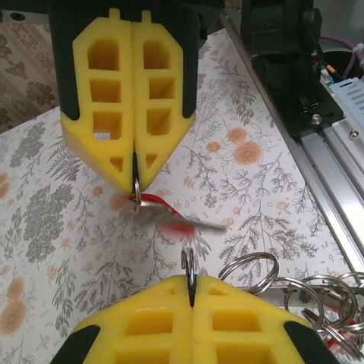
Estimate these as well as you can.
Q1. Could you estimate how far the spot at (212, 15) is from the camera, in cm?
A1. Approx. 14.1 centimeters

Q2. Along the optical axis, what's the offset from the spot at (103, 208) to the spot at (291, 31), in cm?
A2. Approx. -13.2 centimeters

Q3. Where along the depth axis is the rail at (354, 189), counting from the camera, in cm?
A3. Approx. 32.9 centimeters

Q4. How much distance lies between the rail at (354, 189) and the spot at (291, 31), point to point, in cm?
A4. Approx. 19.2 centimeters

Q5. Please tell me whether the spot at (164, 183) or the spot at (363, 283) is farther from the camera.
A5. The spot at (164, 183)

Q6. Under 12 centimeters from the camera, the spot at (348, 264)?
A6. No

